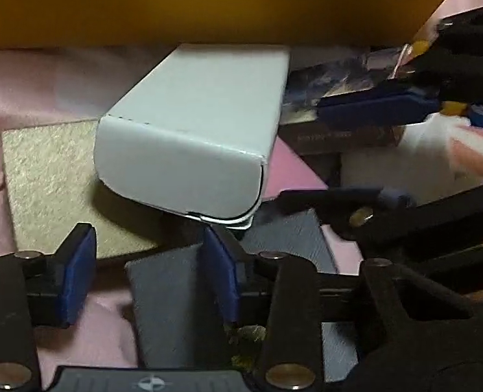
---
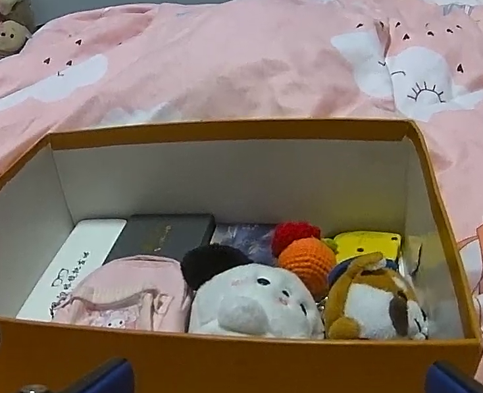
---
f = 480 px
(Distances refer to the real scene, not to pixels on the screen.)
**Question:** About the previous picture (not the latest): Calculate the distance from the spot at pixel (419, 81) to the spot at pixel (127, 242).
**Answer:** About 5.2 in

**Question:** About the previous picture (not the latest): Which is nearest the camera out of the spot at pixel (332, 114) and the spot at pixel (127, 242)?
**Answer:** The spot at pixel (127, 242)

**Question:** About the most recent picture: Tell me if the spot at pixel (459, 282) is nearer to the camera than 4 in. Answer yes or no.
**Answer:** No

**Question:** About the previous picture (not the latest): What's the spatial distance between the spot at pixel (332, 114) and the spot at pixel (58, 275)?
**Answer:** About 5.9 in

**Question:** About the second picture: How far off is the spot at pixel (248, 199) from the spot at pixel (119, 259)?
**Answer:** About 4.4 in

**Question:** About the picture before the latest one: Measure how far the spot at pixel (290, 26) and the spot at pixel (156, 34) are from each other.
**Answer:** About 3.3 in

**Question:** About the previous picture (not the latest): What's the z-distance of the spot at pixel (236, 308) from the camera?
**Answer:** About 4.3 in

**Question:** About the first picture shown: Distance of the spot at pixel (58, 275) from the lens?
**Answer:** About 4.1 in

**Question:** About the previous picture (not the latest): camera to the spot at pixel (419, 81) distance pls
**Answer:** About 7.5 in

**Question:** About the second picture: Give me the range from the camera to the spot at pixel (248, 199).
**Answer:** About 15.3 in

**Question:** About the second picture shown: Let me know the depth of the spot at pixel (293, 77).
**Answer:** About 19.3 in

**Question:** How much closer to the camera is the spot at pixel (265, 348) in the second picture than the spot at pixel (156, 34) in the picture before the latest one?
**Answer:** 2.8 in

